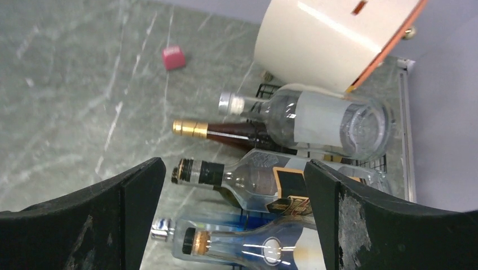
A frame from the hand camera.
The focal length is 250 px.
Query: If the dark bottle at (244,135) is towed to the left on screen, is it being pulled toward the wine bottle at (319,120)?
(a) yes
(b) no
Result: (b)
Query: Which would survive longer if the image were gradually cropped from the left: the wine bottle at (319,120) or the dark bottle at (244,135)?
(a) the wine bottle
(b) the dark bottle
Result: (a)
